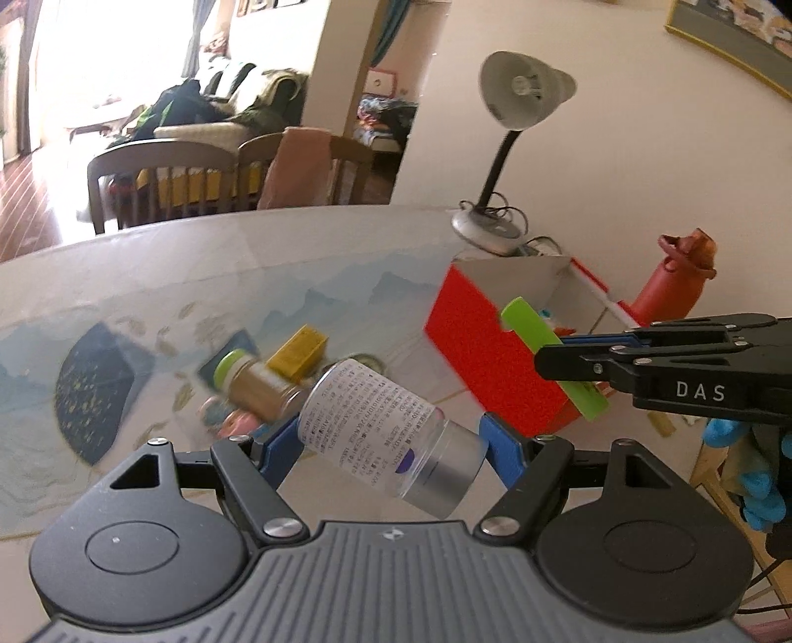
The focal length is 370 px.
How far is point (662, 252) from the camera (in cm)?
64.6
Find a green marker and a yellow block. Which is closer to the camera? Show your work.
Green marker: pixel (523, 320), depth ≈ 20.4 cm
Yellow block: pixel (301, 353), depth ≈ 36.1 cm
Comparison: 20.4 < 36.1
Answer: green marker
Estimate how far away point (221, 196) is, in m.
0.884
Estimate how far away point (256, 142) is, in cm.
89.3
